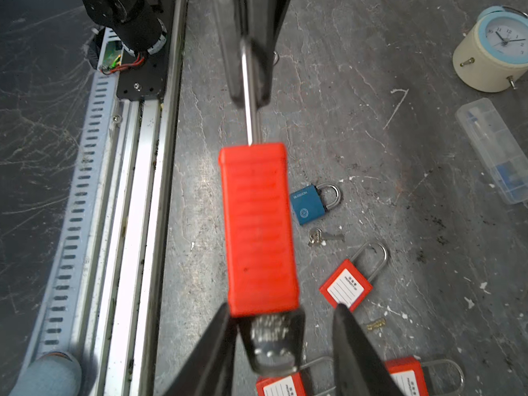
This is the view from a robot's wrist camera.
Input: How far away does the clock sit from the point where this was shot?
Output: Around 336 millimetres.
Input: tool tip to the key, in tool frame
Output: Right by 104 millimetres / down by 198 millimetres / forward by 126 millimetres.
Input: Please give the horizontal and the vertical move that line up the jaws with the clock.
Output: Right by 273 millimetres / up by 50 millimetres.
